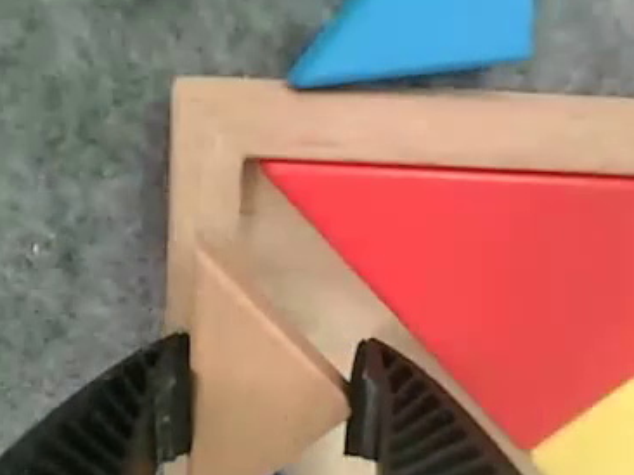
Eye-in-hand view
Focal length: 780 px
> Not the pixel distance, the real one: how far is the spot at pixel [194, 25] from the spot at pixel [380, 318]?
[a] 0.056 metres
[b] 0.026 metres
a
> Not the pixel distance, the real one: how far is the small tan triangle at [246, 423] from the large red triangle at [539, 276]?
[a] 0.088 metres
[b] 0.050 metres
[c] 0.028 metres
b
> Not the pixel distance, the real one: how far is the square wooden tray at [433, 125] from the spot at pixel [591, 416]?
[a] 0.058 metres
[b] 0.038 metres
a
